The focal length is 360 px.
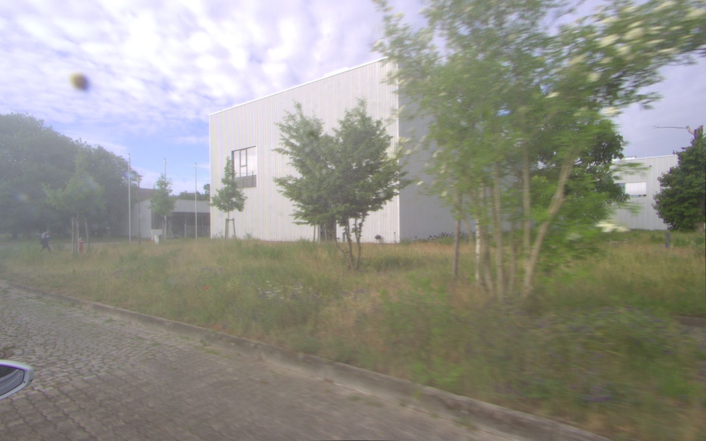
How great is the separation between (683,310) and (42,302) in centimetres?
1200

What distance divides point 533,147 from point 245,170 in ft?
129

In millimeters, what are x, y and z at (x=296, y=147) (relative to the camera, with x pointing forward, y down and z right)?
(9764, -2082, -1542)

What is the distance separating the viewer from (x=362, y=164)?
29.5ft

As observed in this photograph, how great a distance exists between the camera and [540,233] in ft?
13.3

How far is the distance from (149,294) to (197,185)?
3400cm

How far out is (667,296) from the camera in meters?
5.94

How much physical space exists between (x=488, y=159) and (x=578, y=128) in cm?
89

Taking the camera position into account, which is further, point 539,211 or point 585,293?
point 585,293

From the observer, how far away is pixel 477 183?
461cm

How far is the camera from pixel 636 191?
2914 inches

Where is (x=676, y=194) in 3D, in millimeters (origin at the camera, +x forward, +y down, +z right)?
(42771, -3710, 38321)

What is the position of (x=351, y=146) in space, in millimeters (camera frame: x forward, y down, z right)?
(8940, -1912, -52)

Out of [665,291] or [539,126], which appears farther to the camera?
[665,291]

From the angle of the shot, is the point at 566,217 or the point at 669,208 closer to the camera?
the point at 566,217

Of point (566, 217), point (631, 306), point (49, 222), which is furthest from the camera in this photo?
point (49, 222)

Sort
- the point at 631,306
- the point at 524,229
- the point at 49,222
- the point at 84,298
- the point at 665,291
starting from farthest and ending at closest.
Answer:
the point at 49,222 > the point at 84,298 > the point at 665,291 > the point at 631,306 > the point at 524,229

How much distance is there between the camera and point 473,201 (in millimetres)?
4936

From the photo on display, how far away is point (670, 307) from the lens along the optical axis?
17.8ft

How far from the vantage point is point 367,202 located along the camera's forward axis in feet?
29.6

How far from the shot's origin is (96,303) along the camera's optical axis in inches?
274

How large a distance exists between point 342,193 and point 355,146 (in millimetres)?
1321

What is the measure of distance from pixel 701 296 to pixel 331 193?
706cm
